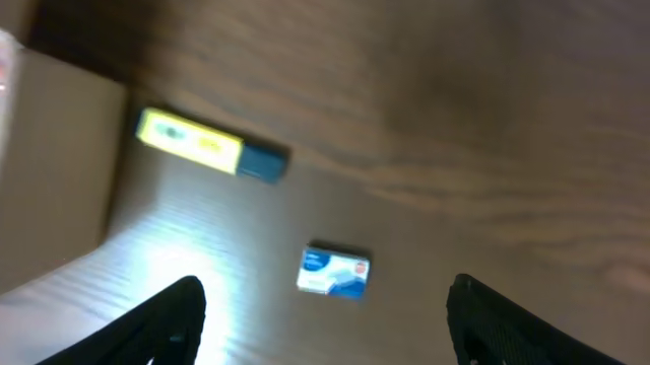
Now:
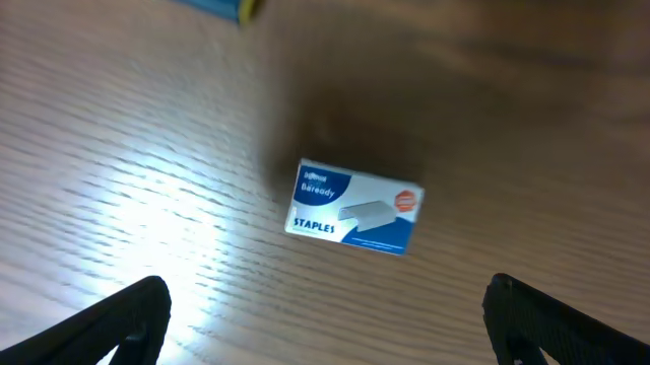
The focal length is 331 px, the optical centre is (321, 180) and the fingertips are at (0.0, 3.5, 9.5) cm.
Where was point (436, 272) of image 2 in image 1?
[382, 309]
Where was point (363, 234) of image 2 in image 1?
[338, 285]
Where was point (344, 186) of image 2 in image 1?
[327, 260]
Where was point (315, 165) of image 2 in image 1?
[312, 249]
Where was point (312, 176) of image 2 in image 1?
[310, 255]
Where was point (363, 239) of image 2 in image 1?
[338, 289]
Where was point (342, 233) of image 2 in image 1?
[327, 286]
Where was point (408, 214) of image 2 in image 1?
[362, 274]
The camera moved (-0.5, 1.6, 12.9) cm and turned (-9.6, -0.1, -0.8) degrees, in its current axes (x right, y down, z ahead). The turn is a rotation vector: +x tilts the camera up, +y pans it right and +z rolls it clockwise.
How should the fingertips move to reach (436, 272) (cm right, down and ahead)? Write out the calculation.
Match in image 1: (382, 309)
Lens distortion: small
Without the rotation = (382, 309) rotated by (9.6, 0.1, 0.8) degrees = (378, 249)
Disparity in x = 378 − 436 = -58 px
Pixels from centre = 378 − 321 = 57 px
Depth = (focal length × move right − pixels from centre × move ahead) / disparity = (331 × (-0.5) − 57 × 12.9) / (-58) = (-165.5 − 735.3) / (-58) = -900.8 / (-58) = 15.5 cm
Right of the camera = (x − centre x) × depth / focal length = (436 − 321) × 15.5 / 331 = 5.4 cm
Down from the camera = (y − centre y) × depth / focal length = (272 − 180) × 15.5 / 331 = 4.3 cm
From the fingertips = (right, down, depth) − fingertips = (5.4, 4.3, 15.5) − (0.0, 3.5, 9.5) = (5.4, 0.8, 6.0) cm
Between the fingers? no
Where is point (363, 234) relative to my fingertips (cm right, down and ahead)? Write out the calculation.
Match in image 1: (338, 285)
Lens distortion: small
Without the rotation = (338, 285) rotated by (9.6, 0.1, 0.8) degrees = (337, 227)
Disparity in x = 337 − 363 = -26 px
Pixels from centre = 337 − 321 = 16 px
Depth = (focal length × move right − pixels from centre × move ahead) / disparity = (331 × (-0.5) − 16 × 12.9) / (-26) = (-165.5 − 206.4) / (-26) = -371.9 / (-26) = 14.3 cm
Right of the camera = (x − centre x) × depth / focal length = (363 − 321) × 14.3 / 331 = 1.8 cm
Down from the camera = (y − centre y) × depth / focal length = (234 − 180) × 14.3 / 331 = 2.3 cm
From the fingertips = (right, down, depth) − fingertips = (1.8, 2.3, 14.3) − (0.0, 3.5, 9.5) = (1.8, -1.2, 4.8) cm
Between the fingers? no
